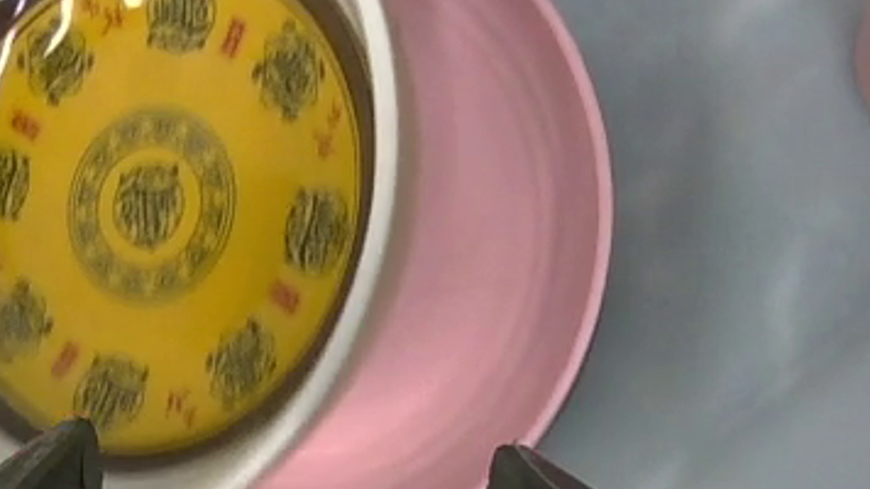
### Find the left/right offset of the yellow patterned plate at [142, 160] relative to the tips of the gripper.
Left by 4.0 cm.

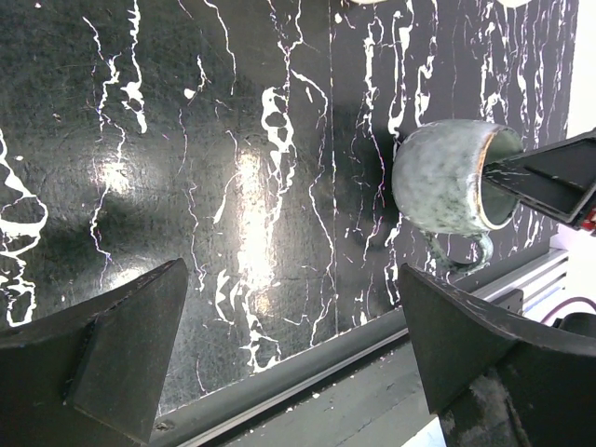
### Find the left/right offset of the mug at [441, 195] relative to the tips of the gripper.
Right by 11.0 cm.

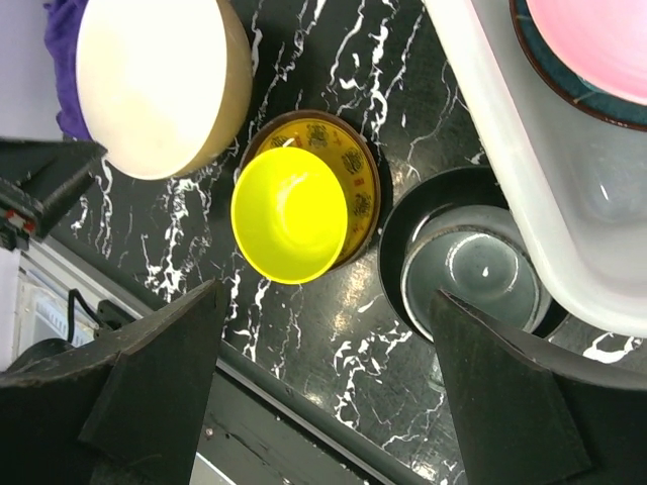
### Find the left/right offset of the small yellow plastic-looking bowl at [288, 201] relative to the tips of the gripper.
Left by 3.4 cm.

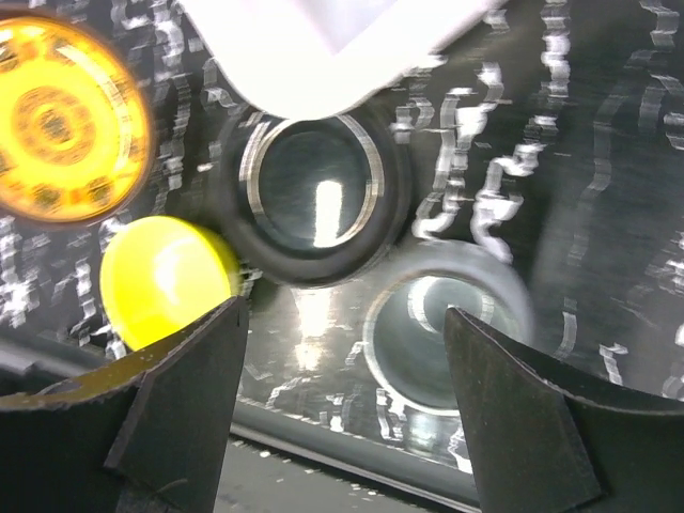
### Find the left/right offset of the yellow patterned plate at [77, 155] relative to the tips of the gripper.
Left by 19.9 cm.

